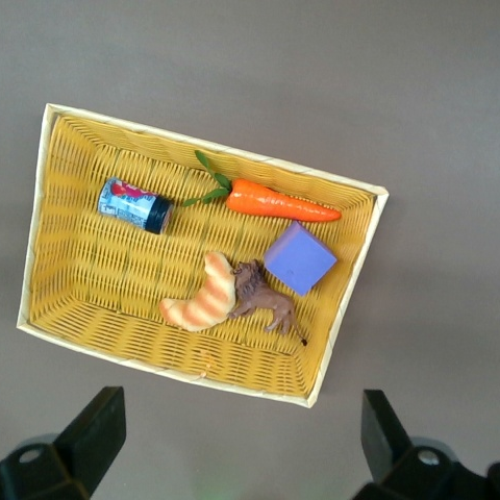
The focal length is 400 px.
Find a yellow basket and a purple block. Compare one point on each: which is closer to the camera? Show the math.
Yellow basket: pixel (99, 273), depth: about 54.3 cm
Purple block: pixel (298, 257), depth: about 47.3 cm
Compare the depths: 47.3 < 54.3
Closer to the camera: purple block
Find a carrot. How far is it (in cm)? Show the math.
Location: (249, 198)
Edge pixels: (219, 185), (340, 214)
Size in pixels = sqrt((340 - 219)^2 + (214 - 185)^2) = 124 px
True size: about 15.4 cm
Depth = focal length * true size / size in pixels = 400 * 15.4 / 124 = 49.7 cm
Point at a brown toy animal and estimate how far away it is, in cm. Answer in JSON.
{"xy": [254, 292], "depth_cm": 51.7}
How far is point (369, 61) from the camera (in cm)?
48.4
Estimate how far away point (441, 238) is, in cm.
53.1
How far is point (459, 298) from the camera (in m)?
0.549
